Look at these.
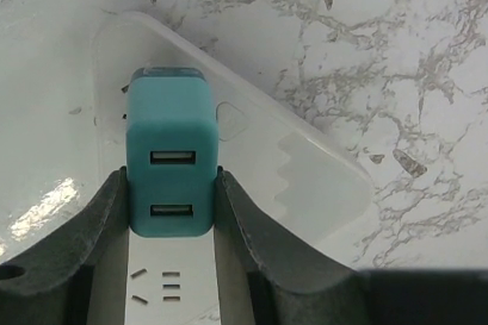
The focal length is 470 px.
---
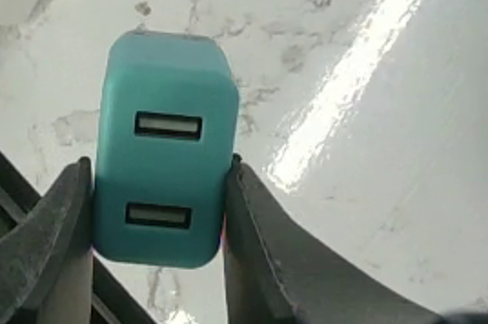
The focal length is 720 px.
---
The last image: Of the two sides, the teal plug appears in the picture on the left.
